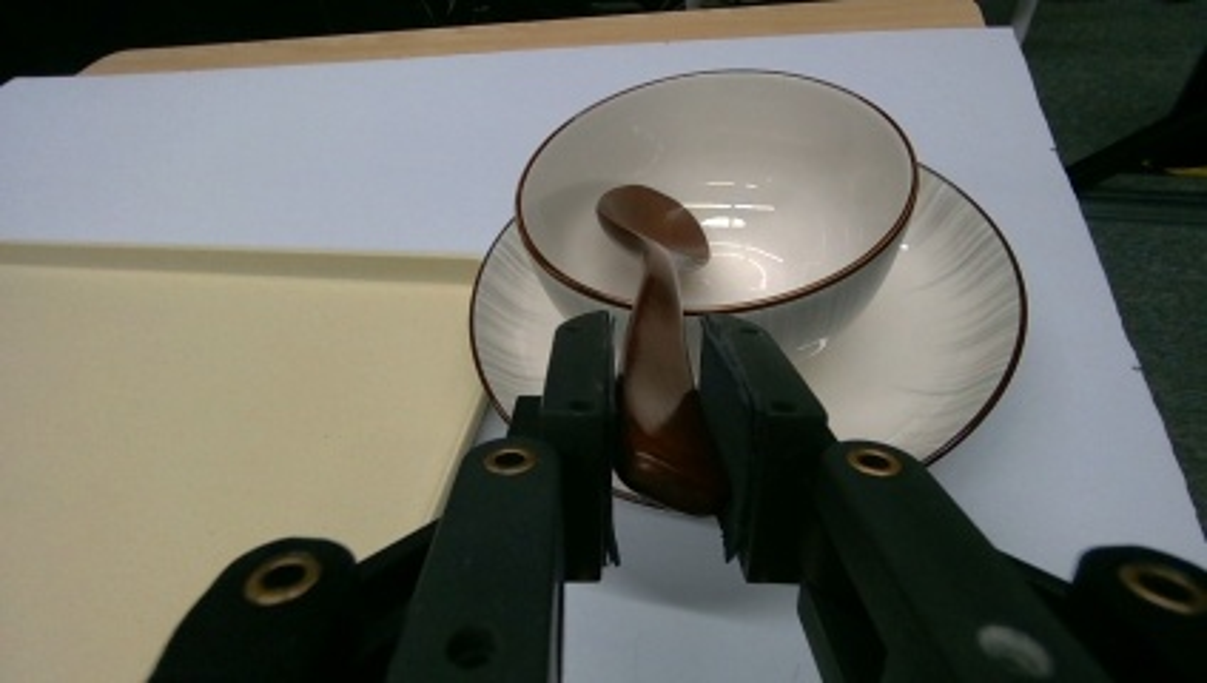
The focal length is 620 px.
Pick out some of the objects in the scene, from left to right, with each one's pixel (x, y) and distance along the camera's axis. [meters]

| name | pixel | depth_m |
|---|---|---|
| cream tray | [166, 416] | 0.252 |
| white bowl | [801, 189] | 0.213 |
| white plate | [940, 342] | 0.201 |

